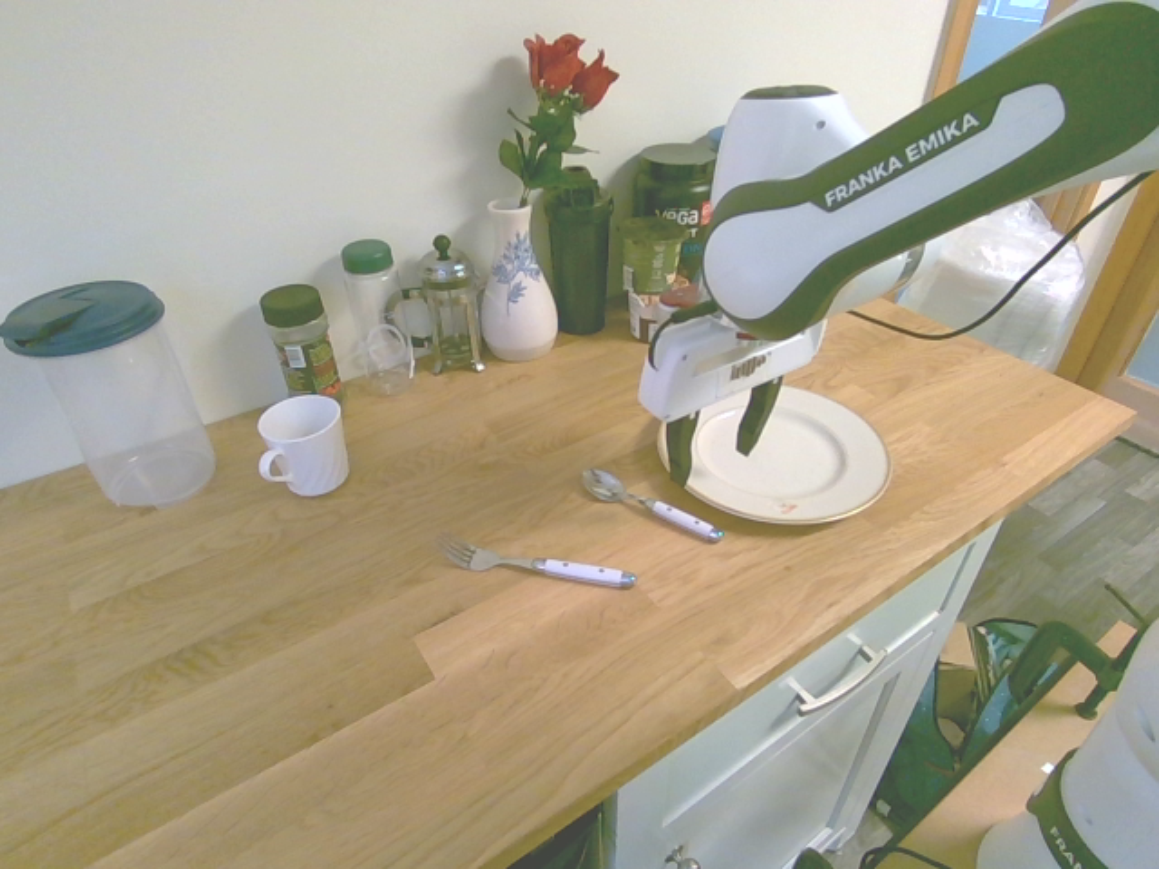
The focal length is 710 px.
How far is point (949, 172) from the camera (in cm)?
34.2
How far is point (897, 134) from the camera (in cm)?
35.5
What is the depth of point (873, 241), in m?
0.377
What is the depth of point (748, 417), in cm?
70.8
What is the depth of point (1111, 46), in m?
0.289
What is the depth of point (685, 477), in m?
0.677
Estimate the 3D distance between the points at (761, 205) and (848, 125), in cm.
12.2
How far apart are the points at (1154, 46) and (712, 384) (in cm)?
36.6
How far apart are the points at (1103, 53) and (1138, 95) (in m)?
0.022
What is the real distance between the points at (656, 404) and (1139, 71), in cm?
36.5
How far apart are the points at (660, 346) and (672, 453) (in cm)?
14.0
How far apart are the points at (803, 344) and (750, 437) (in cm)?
10.8
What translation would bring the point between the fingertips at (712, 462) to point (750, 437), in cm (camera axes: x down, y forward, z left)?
-2.5, 0.2, -3.8
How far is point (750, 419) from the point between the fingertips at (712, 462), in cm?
5.7
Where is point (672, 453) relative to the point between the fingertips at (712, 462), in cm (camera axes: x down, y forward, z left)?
-1.0, -3.8, 4.5
